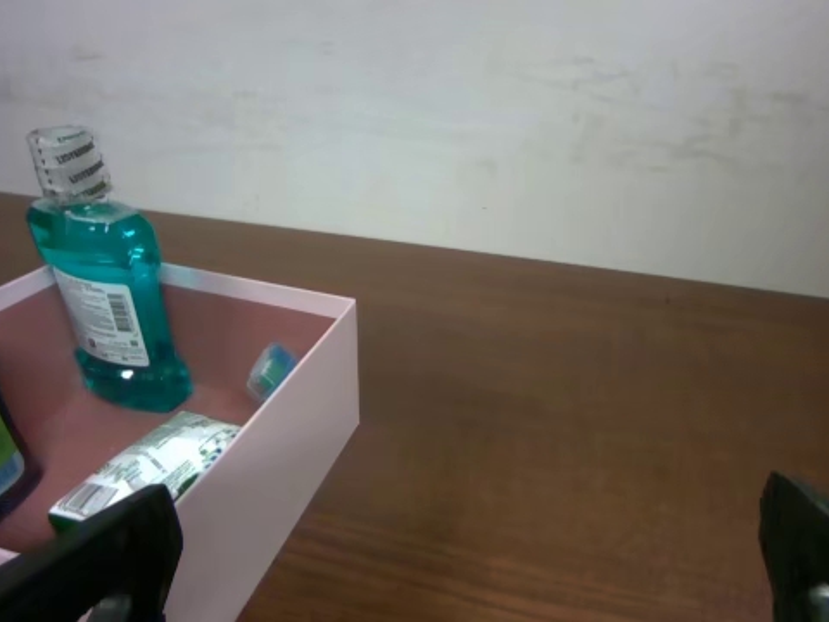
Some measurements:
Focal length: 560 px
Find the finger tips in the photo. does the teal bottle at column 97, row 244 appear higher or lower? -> Higher
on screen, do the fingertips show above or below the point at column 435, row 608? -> Above
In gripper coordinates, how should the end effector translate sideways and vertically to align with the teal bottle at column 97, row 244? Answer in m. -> Left 0.191 meters / down 0.022 meters
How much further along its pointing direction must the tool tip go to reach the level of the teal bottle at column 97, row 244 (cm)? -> 21.5 centimeters
